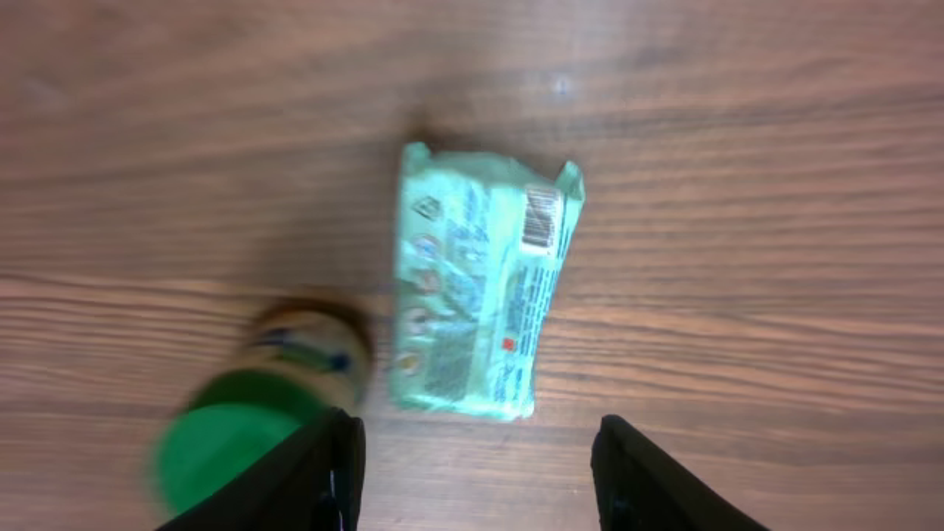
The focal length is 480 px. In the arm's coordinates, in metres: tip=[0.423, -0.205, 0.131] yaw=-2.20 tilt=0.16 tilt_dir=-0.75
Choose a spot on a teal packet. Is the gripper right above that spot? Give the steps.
Teal packet: pixel (487, 226)
Spot straight below the gripper: (466, 265)
Offset right in the image ≈ 0.009 m
Offset up in the image ≈ 0.016 m
Image right, in the arm's axes = (cos(yaw), sin(yaw)) = (cos(-2.20), sin(-2.20)) = (-0.589, -0.808)
Image up, in the arm's axes = (-sin(yaw), cos(yaw)) = (0.808, -0.589)
Move = offset right × image right + offset up × image up = 0.009 × (-0.589, -0.808) + 0.016 × (0.808, -0.589) = (0.008, -0.017) m
Target = tip + move = (0.423, -0.205) + (0.008, -0.017) = (0.431, -0.222) m
Distance to move = √(0.008² + (-0.017)²) = 0.019 m
Lined up (within 0.02 m)? 0.019 < 0.02, so yes
